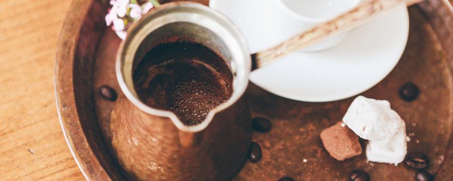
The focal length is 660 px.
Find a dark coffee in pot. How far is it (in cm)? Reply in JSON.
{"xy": [183, 80], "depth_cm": 30.7}
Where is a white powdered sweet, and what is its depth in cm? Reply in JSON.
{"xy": [372, 119], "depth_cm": 32.7}
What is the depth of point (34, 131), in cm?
36.5
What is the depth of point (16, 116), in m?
0.368
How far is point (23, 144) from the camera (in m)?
0.364
